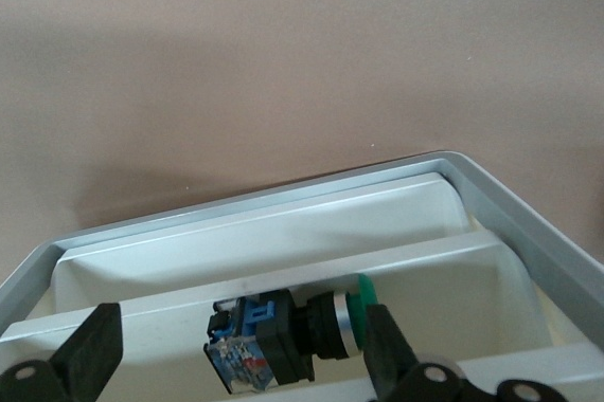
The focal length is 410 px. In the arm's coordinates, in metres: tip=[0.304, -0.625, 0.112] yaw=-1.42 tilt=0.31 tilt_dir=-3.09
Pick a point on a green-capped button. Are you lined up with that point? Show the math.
Green-capped button: at (286, 336)
Going straight down, the gripper lands at: (246, 289)
Error right in the image ~ 0.018 m
Error up in the image ~ -0.006 m
Image right, in the arm's axes = (cos(yaw), sin(yaw)) = (cos(-1.42), sin(-1.42)) = (0.150, -0.989)
Image up, in the arm's axes = (-sin(yaw), cos(yaw)) = (0.989, 0.150)
Move = error right * image right + error up * image up = 0.018 * (0.150, -0.989) + (-0.006) * (0.989, 0.150) = (-0.003, -0.019) m
Goal = tip + move = (0.304, -0.625) + (-0.003, -0.019) = (0.301, -0.644) m
Length of the move = sqrt((-0.003)**2 + (-0.019)**2) = 0.019 m
Lined up (within 0.02 m)? 0.019 < 0.02, so yes
